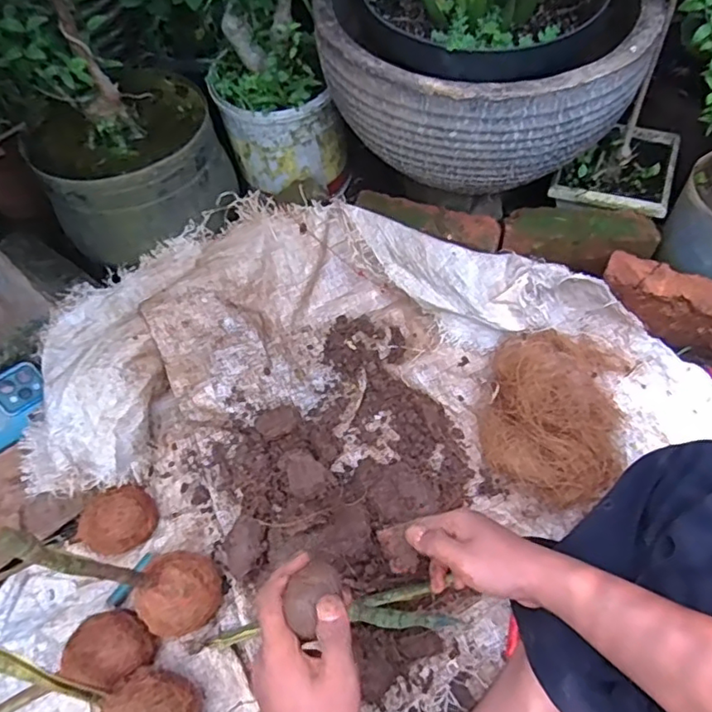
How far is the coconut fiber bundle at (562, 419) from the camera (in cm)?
68.7
